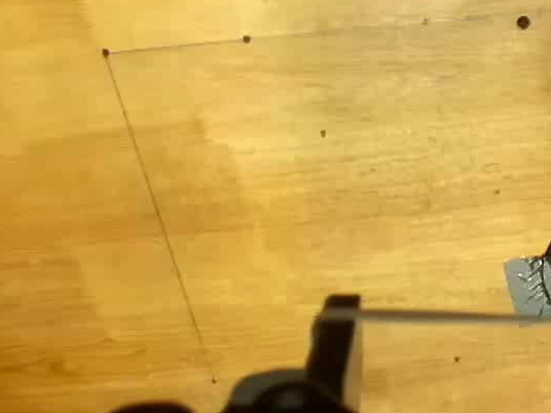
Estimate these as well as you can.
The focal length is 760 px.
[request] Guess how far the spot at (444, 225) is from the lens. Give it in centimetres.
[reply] around 60.4 cm
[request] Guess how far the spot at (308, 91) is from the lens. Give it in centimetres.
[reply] around 57.0 cm
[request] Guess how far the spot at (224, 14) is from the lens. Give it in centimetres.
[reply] around 55.5 cm
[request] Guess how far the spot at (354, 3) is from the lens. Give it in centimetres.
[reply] around 53.5 cm
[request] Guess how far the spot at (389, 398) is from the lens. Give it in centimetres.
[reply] around 69.7 cm
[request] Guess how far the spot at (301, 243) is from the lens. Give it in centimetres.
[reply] around 63.4 cm
